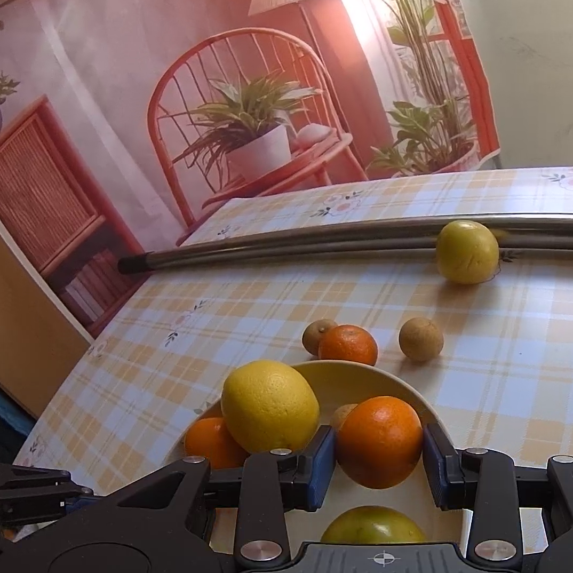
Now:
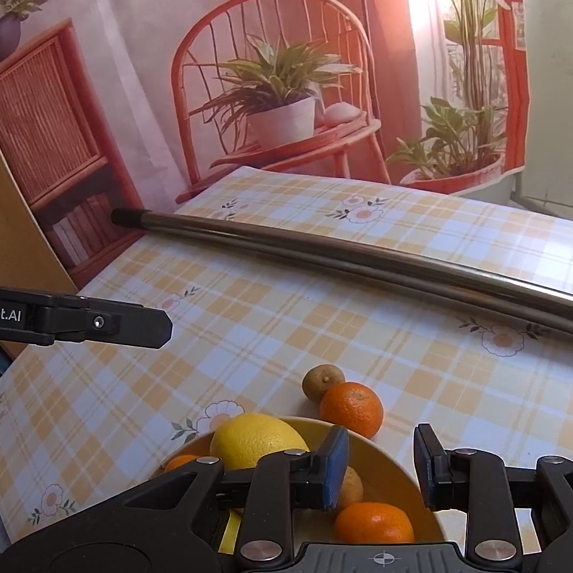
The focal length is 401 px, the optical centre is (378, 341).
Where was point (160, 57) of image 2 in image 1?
[135, 115]
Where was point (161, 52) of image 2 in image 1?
[134, 110]
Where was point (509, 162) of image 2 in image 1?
[483, 147]
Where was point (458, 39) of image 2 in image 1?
[405, 42]
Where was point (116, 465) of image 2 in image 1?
[147, 459]
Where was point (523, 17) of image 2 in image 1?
[461, 7]
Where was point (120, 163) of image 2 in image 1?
[118, 218]
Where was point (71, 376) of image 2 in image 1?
[100, 401]
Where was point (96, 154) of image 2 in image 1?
[94, 214]
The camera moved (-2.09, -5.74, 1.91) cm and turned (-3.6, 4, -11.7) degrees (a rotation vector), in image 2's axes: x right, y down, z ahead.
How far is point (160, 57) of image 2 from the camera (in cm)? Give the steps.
Same point in image 1: (135, 115)
Lens distortion: too large to triangulate
Depth ~ 47.9 cm
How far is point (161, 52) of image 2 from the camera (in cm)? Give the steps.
Same point in image 1: (134, 110)
Lens distortion: too large to triangulate
Depth ~ 47.2 cm
